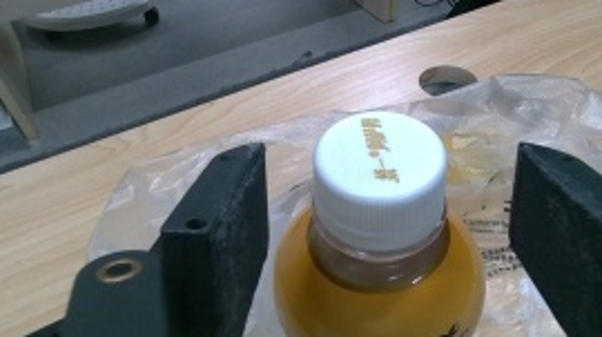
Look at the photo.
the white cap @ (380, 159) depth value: 105 mm
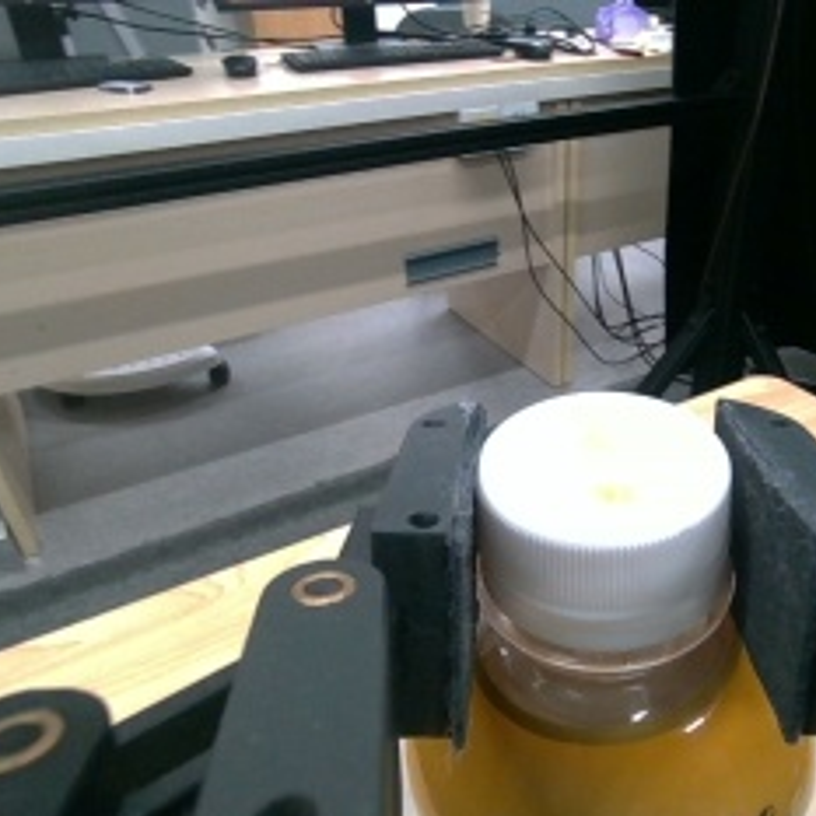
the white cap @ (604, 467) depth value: 90 mm
